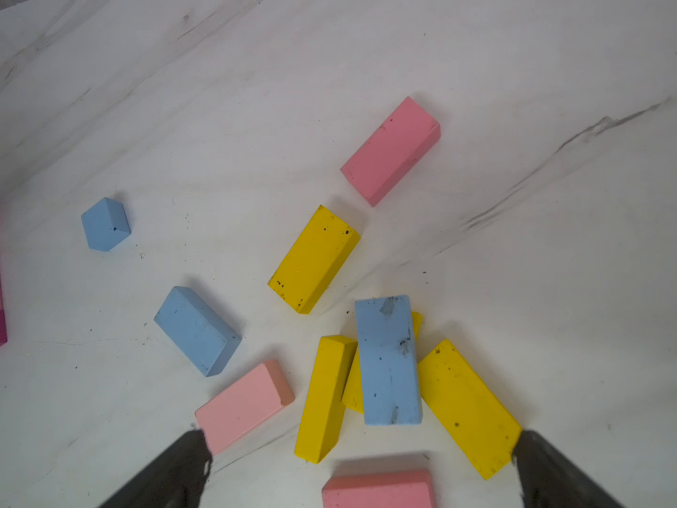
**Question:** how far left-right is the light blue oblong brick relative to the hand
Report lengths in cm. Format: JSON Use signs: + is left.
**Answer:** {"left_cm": -1.4}

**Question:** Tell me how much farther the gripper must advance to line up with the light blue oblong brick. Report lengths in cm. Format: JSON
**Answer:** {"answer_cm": 6.6}

